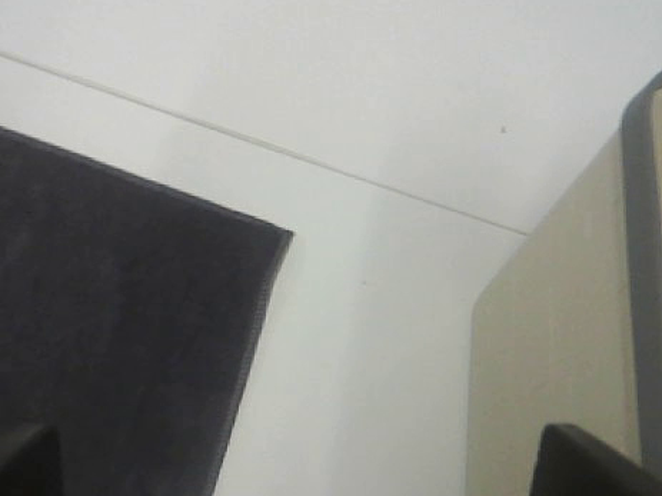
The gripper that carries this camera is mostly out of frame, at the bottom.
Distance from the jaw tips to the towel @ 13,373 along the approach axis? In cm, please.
26.4
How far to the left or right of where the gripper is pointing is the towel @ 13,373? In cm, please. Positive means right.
-15.5
